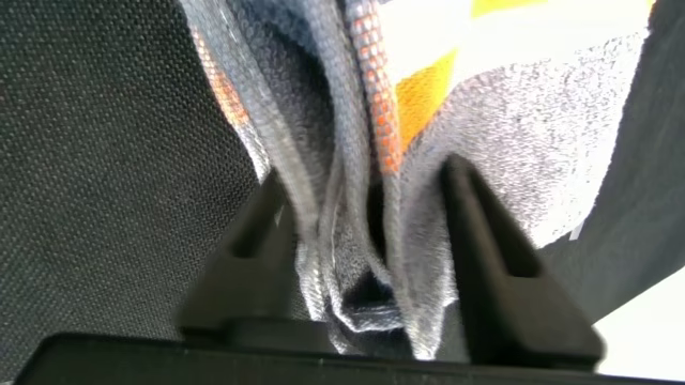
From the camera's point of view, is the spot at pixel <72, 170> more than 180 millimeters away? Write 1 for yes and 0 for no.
0
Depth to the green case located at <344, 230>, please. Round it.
Green case not found.
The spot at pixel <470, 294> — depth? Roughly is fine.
84 millimeters.
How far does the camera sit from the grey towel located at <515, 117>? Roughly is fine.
121 millimeters.
